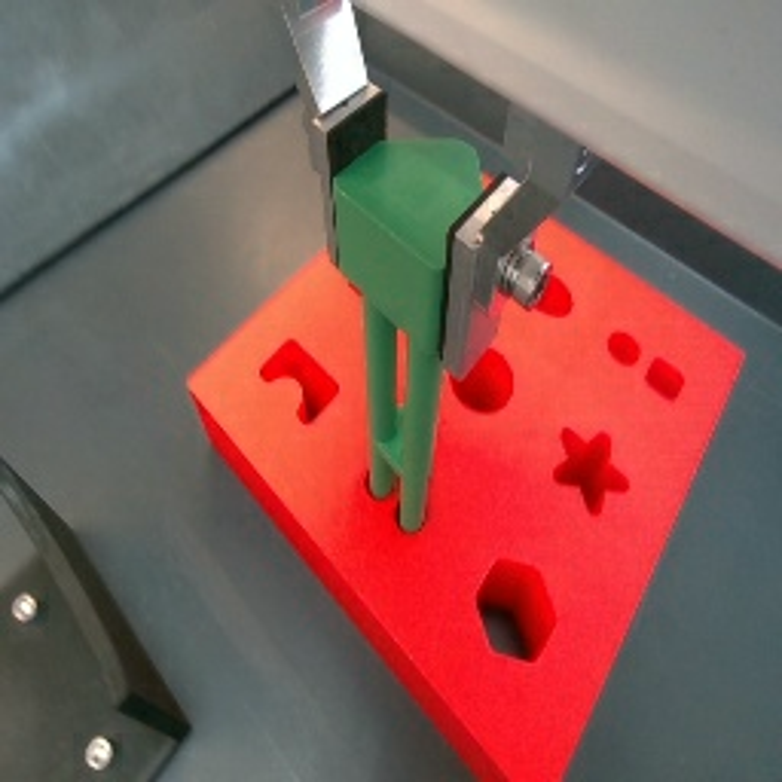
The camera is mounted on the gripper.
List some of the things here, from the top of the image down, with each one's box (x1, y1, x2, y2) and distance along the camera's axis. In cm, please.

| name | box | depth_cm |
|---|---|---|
| red shape sorting board | [189, 223, 742, 779] | 25.7 |
| black plate with screws | [0, 461, 189, 782] | 22.4 |

